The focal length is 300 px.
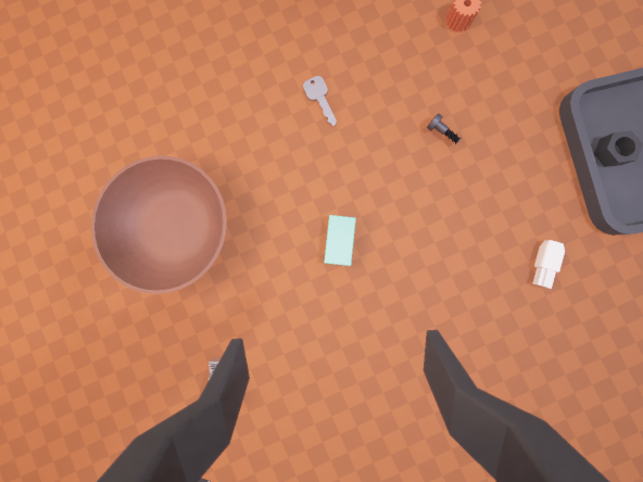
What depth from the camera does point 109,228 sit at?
264mm

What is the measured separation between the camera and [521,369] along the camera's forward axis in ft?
0.834

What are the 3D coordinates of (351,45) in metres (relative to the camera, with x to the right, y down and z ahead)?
(0.029, -0.187, 0.279)

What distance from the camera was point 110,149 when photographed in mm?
288

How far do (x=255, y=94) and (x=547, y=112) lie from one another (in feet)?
0.888

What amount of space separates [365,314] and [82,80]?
1.167 ft

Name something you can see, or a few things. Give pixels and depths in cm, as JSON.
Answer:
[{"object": "key", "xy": [319, 96], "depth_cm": 27.5}, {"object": "bowl", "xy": [159, 225], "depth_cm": 27.7}, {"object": "block", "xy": [340, 240], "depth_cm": 25.8}, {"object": "nut", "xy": [625, 147], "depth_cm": 25.1}, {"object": "gear", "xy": [463, 11], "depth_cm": 25.4}, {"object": "plug", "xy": [547, 263], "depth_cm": 24.6}]

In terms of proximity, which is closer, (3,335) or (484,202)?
(484,202)

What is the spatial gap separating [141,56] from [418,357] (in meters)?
0.387

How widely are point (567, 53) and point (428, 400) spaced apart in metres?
0.339

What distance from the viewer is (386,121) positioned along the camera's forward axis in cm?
27.3

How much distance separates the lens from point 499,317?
258 millimetres

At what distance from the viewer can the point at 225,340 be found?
0.891 feet

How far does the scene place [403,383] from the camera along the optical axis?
26.0 cm

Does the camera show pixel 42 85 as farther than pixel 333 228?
Yes

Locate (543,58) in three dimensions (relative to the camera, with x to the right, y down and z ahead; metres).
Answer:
(0.205, -0.169, 0.267)

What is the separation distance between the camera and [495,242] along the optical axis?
261 millimetres
